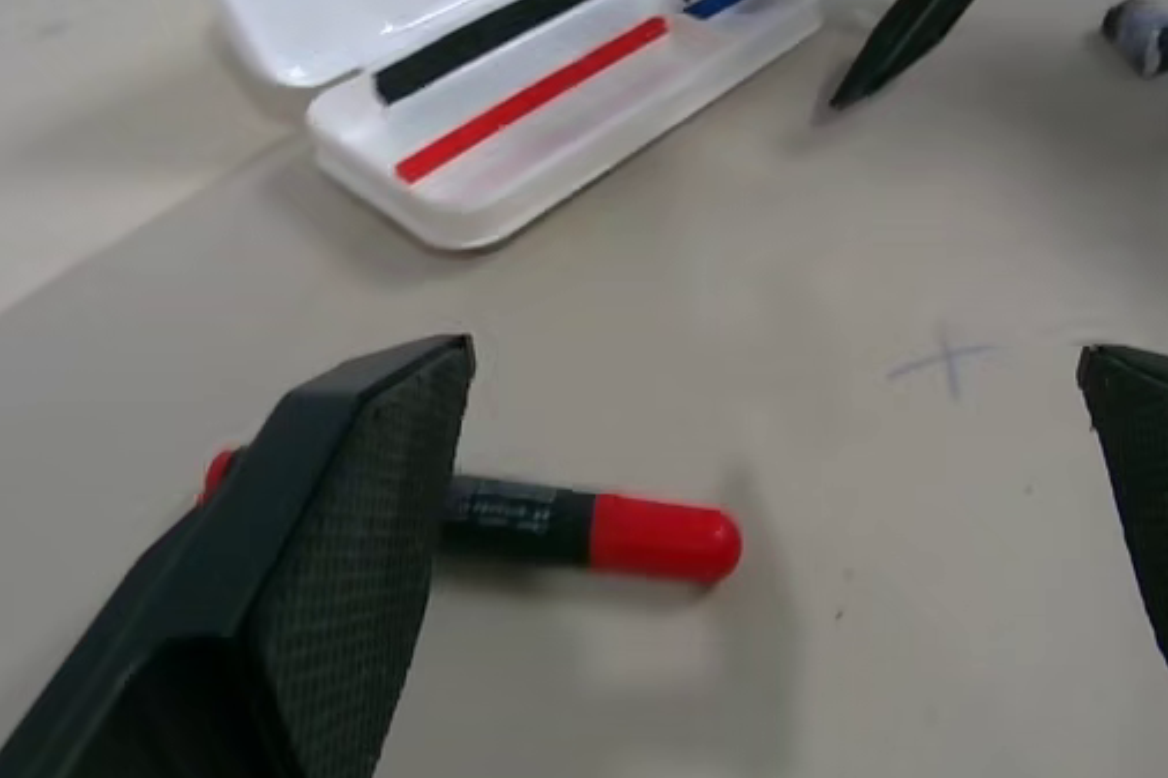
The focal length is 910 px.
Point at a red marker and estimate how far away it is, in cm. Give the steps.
Location: (522, 522)
Endpoints: (588, 565), (597, 492)
Apparent size = √((597 - 588)² + (565 - 492)²) = 74 px
Actual size ≈ 1.6 cm
Distance from the camera = focal length × actual size / apparent size = 910 × 1.6 / 74 = 19.7 cm
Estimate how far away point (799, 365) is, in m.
0.241
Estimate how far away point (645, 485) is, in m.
0.219
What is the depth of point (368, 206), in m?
0.285
